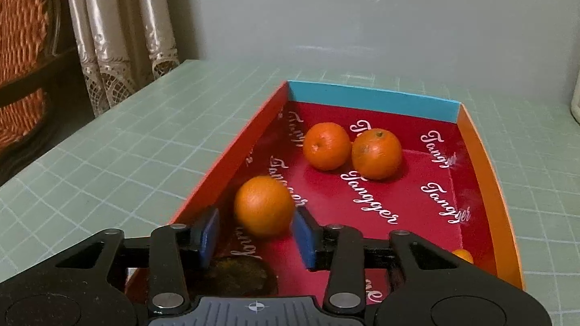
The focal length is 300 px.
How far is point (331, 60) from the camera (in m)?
0.51
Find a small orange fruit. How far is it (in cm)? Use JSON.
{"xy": [327, 145], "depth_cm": 22.9}
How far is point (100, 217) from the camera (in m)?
0.22
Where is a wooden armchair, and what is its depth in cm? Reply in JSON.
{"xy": [38, 83], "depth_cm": 51.2}
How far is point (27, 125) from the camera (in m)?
0.71
